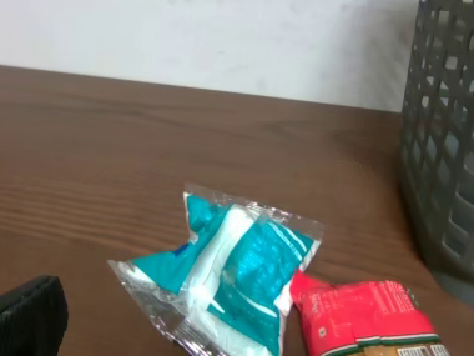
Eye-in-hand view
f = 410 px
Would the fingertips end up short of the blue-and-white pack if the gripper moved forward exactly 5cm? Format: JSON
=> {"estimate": true}
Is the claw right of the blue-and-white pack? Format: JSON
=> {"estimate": true}
